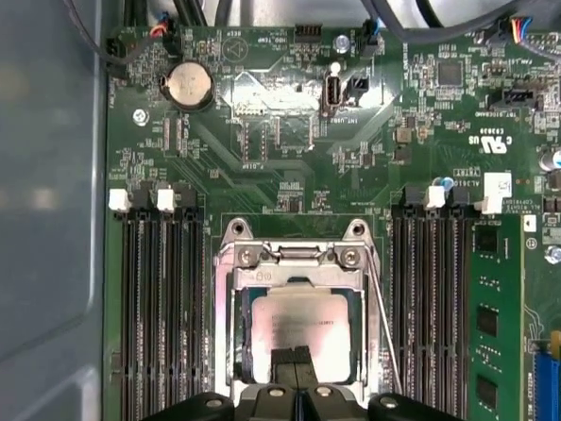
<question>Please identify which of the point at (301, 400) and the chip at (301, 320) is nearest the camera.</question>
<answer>The point at (301, 400) sits closer.</answer>
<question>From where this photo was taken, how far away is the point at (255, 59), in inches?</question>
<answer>About 7.0 inches.</answer>
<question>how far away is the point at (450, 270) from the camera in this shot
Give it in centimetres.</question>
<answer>The point at (450, 270) sits about 17.1 centimetres away.</answer>
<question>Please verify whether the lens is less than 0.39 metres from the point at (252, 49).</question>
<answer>Yes</answer>
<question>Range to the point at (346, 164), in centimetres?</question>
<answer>Maybe 17.7 centimetres.</answer>
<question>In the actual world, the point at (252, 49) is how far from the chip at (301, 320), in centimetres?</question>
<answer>It's about 12.7 centimetres.</answer>
